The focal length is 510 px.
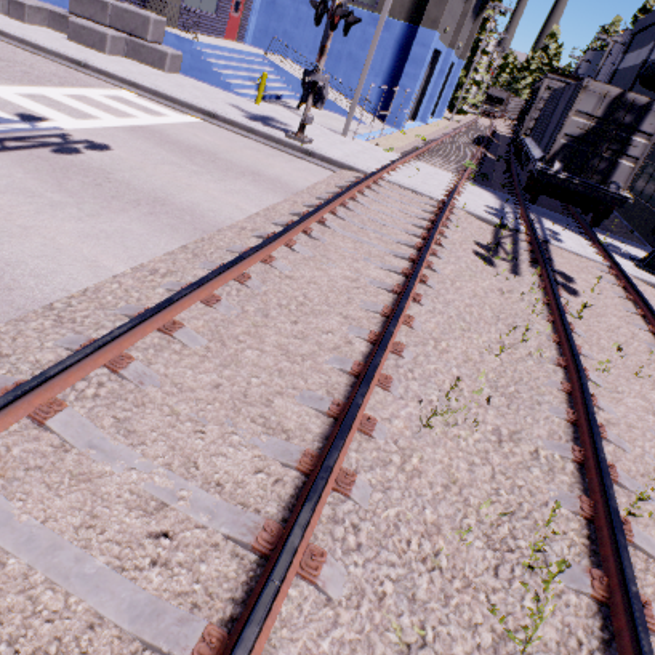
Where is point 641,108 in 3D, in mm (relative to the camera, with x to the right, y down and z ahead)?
(9037, -6390, 14727)

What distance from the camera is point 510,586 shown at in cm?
396

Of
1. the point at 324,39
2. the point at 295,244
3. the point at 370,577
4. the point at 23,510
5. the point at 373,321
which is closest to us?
the point at 23,510

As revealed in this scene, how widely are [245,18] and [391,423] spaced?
1124 inches

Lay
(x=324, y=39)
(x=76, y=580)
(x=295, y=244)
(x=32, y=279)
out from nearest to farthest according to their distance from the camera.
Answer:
1. (x=76, y=580)
2. (x=32, y=279)
3. (x=295, y=244)
4. (x=324, y=39)

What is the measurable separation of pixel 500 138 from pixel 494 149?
14.8m

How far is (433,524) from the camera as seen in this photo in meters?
4.17

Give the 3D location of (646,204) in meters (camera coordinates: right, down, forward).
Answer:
(12.74, -5.05, 20.88)

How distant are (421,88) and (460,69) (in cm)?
1225

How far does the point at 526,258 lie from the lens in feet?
38.2

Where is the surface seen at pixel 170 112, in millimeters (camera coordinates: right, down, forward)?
(-4592, -6297, 14173)

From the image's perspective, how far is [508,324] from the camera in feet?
27.4

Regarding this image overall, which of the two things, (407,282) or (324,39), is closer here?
(407,282)

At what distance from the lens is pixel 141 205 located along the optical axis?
25.7 feet

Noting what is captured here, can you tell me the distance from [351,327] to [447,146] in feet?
74.5

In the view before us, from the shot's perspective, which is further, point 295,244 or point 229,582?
point 295,244

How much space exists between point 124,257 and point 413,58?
24033 mm

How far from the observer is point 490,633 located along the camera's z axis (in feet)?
11.8

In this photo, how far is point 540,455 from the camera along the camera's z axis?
5.46 meters

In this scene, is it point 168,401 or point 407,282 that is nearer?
point 168,401

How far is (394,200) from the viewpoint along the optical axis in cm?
1258

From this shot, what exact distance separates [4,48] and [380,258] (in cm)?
1463

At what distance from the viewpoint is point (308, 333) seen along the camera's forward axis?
5.87m
